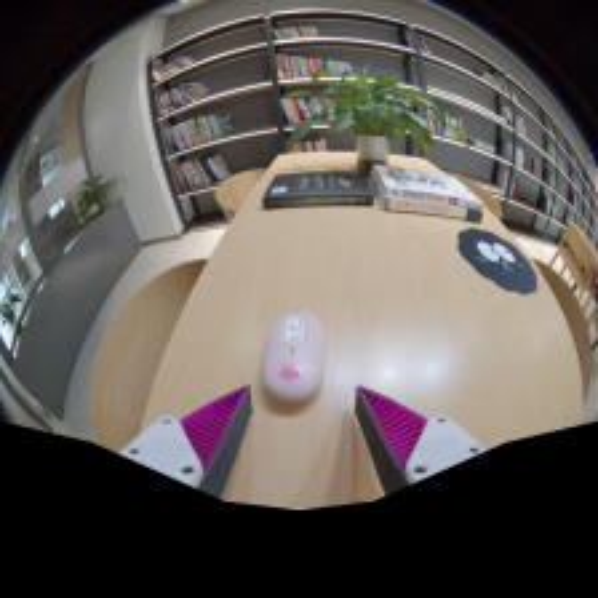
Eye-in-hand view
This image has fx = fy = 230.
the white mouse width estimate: 2 inches
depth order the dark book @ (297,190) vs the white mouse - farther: the dark book
